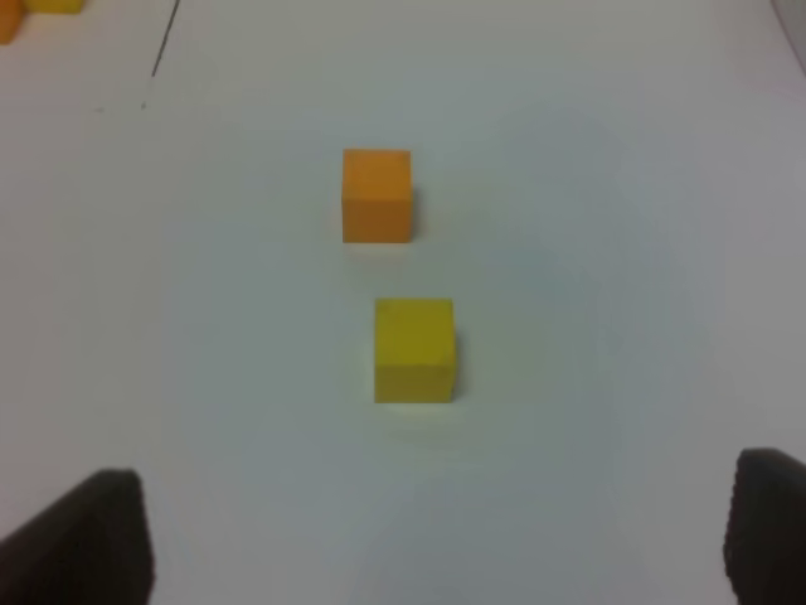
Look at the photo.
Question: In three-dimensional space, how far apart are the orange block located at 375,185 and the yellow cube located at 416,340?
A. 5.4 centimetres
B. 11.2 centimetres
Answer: B.

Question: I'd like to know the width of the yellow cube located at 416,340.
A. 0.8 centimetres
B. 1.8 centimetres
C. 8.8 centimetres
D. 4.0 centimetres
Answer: D.

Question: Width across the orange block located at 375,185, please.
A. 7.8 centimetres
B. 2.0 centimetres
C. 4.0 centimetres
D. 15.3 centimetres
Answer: C.

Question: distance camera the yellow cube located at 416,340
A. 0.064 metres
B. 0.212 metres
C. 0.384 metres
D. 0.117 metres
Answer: C.

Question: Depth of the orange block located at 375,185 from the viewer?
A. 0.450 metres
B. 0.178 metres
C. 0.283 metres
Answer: A.

